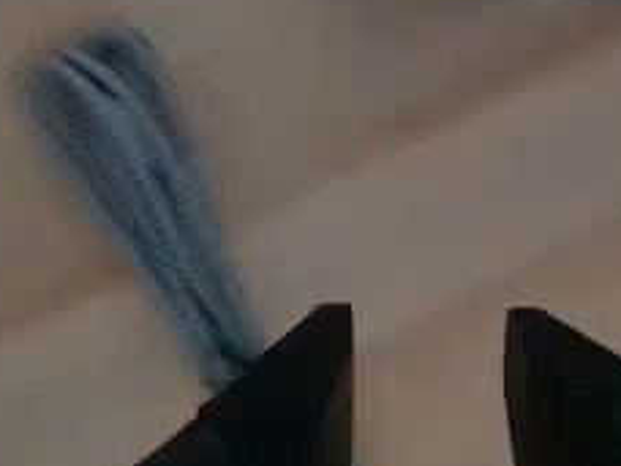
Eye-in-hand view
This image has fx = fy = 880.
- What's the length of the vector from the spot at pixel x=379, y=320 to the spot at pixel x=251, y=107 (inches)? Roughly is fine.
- I'd say 3 in.
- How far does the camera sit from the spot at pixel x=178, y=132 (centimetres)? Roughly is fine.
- Somewhere near 22 cm.
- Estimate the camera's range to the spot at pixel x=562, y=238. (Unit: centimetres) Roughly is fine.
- Depth: 26 cm.
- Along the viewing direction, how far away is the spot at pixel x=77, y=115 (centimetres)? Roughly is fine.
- Approximately 20 cm.
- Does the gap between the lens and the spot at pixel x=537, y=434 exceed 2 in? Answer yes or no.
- Yes
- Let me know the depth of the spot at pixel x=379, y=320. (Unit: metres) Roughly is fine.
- 0.25 m.
